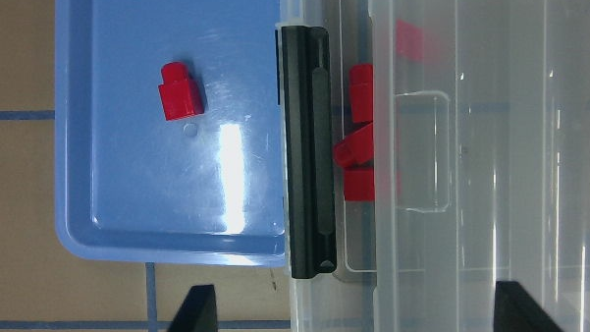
If I slice the image with a vertical cut through the gripper, which piece, right or left, would not contain the red block at (180, 93)? right
Would a rule saying the gripper must be to the right of the red block at (180, 93), in the camera's view, be satisfied? yes
